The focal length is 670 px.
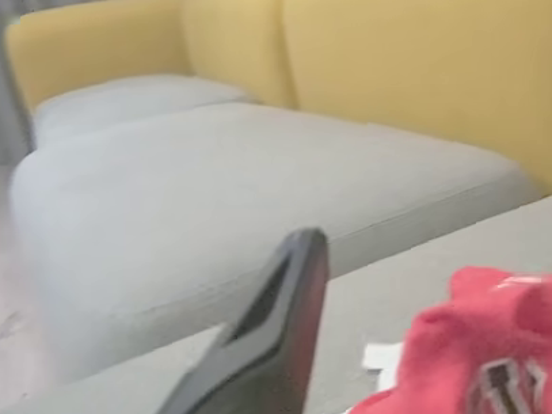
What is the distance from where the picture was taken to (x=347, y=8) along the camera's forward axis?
4.408 ft

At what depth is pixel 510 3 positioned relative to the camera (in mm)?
837

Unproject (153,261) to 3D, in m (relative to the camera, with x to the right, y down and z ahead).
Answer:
(-0.118, 0.055, 0.728)

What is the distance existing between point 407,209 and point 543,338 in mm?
568

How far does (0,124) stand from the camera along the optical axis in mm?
3670

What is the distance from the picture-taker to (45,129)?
7.161ft

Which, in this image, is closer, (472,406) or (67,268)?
(472,406)

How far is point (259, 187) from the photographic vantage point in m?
0.850

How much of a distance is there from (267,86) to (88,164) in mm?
815

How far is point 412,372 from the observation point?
199mm

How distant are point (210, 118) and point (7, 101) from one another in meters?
2.501

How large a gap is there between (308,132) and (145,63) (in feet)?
6.316

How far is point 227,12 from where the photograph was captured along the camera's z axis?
2.152 metres

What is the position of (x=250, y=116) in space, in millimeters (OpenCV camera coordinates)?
(-48, -190, 1442)

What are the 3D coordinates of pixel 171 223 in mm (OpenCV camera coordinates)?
(-112, 18, 806)

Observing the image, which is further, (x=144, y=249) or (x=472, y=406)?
(x=144, y=249)

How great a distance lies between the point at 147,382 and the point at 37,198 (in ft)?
2.734

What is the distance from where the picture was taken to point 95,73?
2.926 metres

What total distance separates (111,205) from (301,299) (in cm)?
89.7

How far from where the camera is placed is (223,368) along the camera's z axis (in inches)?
3.16
